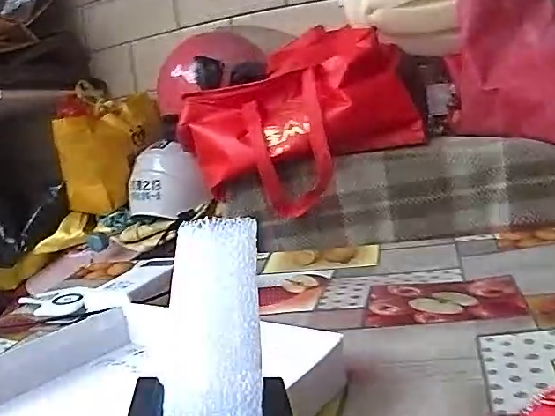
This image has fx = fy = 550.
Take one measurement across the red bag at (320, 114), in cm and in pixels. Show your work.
Real size ≈ 38.0 cm
Edge pixels: (203, 176), (398, 74)
Size in the image = √((398 − 203)² + (176 − 74)²) = 220 px
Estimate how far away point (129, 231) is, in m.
1.101
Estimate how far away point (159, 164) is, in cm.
110.2
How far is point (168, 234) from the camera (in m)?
1.042
